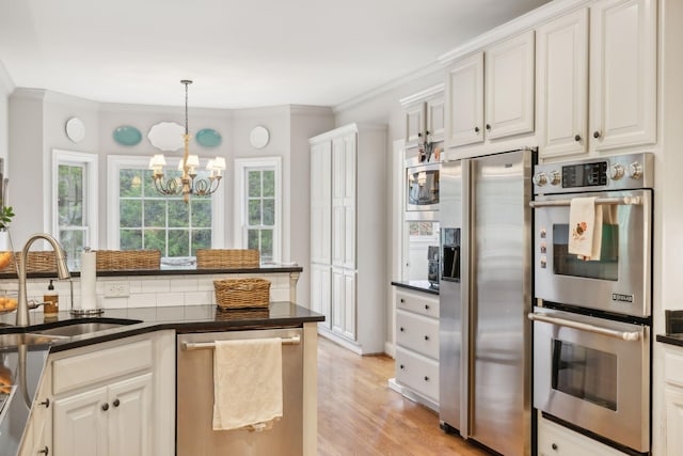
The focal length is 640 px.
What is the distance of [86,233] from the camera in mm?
7312

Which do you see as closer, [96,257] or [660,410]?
[660,410]

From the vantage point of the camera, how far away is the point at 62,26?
4.46m

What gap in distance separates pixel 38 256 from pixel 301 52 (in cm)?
281

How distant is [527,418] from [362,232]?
3118 mm

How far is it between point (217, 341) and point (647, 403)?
1868 millimetres

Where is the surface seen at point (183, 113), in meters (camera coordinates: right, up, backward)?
(-1.92, 1.38, -7.70)

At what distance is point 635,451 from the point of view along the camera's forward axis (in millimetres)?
2732

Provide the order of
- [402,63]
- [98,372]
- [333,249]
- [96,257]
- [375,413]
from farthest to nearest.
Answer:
[333,249], [402,63], [375,413], [96,257], [98,372]

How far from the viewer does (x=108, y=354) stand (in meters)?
2.58

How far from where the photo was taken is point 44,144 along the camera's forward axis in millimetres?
6672

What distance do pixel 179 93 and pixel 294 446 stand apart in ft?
15.7

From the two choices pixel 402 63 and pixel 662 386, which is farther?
pixel 402 63

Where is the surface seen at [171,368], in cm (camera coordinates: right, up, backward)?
(-76, -63, -283)

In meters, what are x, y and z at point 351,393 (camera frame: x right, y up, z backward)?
(0.08, -1.27, -4.89)

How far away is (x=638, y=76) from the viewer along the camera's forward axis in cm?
270

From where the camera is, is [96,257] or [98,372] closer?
[98,372]

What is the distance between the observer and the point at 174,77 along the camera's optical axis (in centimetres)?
606

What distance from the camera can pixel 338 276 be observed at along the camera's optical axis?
21.7 ft

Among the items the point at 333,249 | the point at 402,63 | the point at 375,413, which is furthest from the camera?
the point at 333,249

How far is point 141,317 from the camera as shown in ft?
9.64

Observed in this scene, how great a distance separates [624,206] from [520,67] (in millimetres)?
1054

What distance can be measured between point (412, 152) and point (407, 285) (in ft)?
3.46
